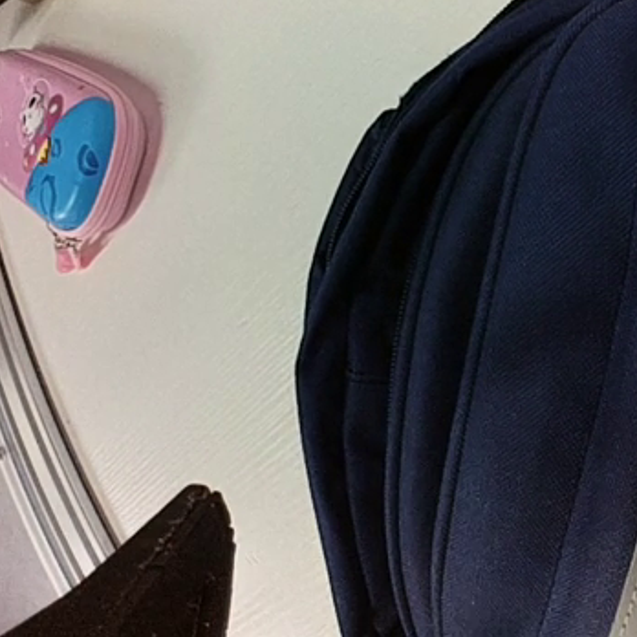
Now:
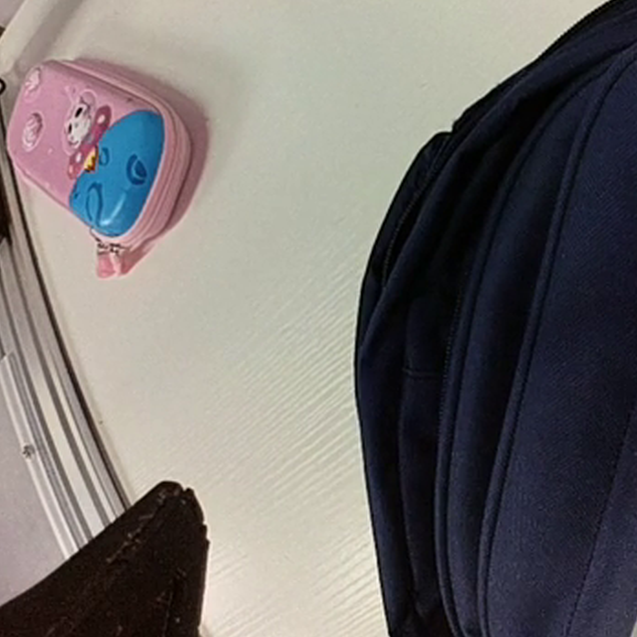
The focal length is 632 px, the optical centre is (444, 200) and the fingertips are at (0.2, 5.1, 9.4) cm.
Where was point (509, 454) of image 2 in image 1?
[457, 472]
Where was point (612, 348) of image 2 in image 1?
[569, 353]
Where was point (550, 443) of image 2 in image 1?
[501, 461]
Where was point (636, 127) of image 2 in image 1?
[593, 96]
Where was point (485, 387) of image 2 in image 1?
[432, 394]
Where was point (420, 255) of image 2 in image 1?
[358, 247]
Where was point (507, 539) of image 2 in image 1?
[460, 563]
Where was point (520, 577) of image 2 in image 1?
[475, 604]
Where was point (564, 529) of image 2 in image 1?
[522, 555]
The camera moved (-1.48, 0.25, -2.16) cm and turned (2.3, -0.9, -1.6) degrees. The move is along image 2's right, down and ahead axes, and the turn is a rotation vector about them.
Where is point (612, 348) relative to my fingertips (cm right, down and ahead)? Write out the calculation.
Same point in image 1: (569, 353)
Lens distortion: too large to triangulate
Depth by eye: about 16.6 cm
Right of the camera: about 4.6 cm
Down from the camera: about 4.1 cm
From the fingertips = (right, down, depth) - fingertips = (4.6, 4.1, 16.6) - (0.2, 5.1, 9.4) = (4.4, -1.0, 7.2) cm
Between the fingers? no
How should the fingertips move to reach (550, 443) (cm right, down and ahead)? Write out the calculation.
Same point in image 1: (501, 461)
Lens distortion: noticeable, but triangulation still works here
With the camera's turn undone = (501, 461) rotated by (-2.3, 0.9, 1.6) degrees = (504, 493)
Parallax in y = 493 - 443 = 50 px
Pixels from centre = 493 - 200 = 293 px
Depth = (focal length * move down - pixels from centre * move ahead) / parallax = (632 * 0.25 - 293 * (-2.16)) / 50 = (158 - (-632.88)) / 50 = 790.88 / 50 = 15.8 cm
Right of the camera: about 2.8 cm
Down from the camera: about 6.5 cm
From the fingertips = (right, down, depth) - fingertips = (2.8, 6.5, 15.8) - (0.2, 5.1, 9.4) = (2.6, 1.4, 6.4) cm
Between the fingers? no
